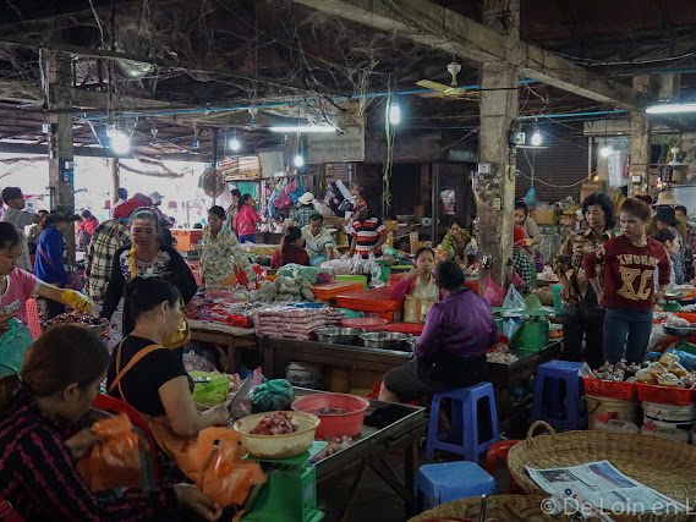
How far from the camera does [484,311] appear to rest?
5377 mm

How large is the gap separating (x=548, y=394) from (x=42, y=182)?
26530 mm

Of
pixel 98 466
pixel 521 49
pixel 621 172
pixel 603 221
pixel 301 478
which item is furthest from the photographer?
pixel 621 172

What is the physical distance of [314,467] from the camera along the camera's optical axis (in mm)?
3039

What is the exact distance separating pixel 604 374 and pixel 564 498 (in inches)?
108

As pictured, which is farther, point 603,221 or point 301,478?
point 603,221

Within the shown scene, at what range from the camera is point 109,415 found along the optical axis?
2.73 meters

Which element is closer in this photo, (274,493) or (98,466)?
(98,466)

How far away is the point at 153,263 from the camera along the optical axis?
5185mm

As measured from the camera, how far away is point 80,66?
11.8m

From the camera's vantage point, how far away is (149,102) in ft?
42.7

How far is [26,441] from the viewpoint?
6.76ft

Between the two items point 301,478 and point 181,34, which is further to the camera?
point 181,34

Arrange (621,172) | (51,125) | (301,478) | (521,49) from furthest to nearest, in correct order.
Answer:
1. (621,172)
2. (51,125)
3. (521,49)
4. (301,478)

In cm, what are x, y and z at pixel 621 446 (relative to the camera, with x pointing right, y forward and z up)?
(159, 376, -108)

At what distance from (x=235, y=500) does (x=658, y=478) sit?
2278 mm

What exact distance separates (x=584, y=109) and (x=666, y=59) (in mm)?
4729

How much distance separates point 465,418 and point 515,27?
567 cm

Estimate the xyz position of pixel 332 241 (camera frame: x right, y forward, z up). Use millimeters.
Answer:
(-268, 10979, 331)

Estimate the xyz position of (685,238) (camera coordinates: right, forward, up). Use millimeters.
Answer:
(5640, 10812, 368)

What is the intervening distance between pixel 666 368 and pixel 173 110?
34.1ft

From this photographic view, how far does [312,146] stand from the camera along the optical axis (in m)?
14.5

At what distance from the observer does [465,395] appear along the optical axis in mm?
5269
